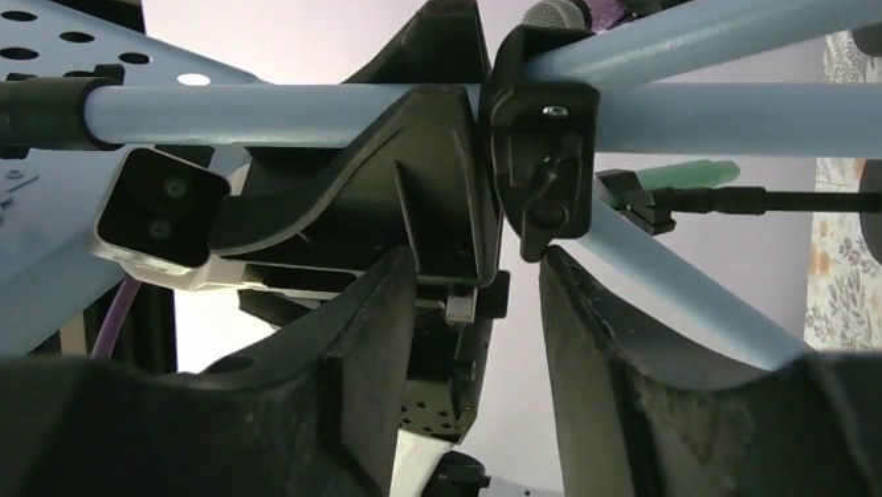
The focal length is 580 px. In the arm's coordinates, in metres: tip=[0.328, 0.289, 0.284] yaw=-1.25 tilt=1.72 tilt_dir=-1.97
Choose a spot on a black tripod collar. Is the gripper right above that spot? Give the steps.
Black tripod collar: pixel (542, 146)
Where the gripper would land: right of the image
Error right in the image ~ 0.000 m
Error up in the image ~ -0.029 m
Image right, in the arm's axes = (cos(yaw), sin(yaw)) = (cos(-1.25), sin(-1.25)) = (0.315, -0.949)
Image up, in the arm's axes = (-sin(yaw), cos(yaw)) = (0.949, 0.315)
Move = error right * image right + error up * image up = 0.000 * (0.315, -0.949) + (-0.029) * (0.949, 0.315) = (-0.028, -0.009) m
Target = tip + move = (0.328, 0.289) + (-0.028, -0.009) = (0.300, 0.280) m
Distance to move = sqrt((-0.028)**2 + (-0.009)**2) = 0.029 m
Lined up (within 0.02 m)? 0.029 >= 0.02, so no
